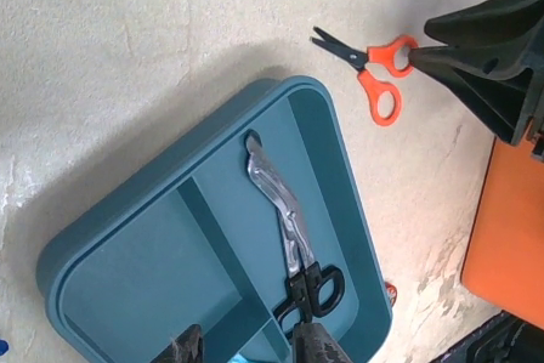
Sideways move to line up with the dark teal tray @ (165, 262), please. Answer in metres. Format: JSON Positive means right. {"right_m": -0.049}
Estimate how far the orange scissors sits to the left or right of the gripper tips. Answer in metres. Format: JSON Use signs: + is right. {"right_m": 0.062}
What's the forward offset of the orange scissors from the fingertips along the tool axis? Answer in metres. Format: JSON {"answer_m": 0.200}
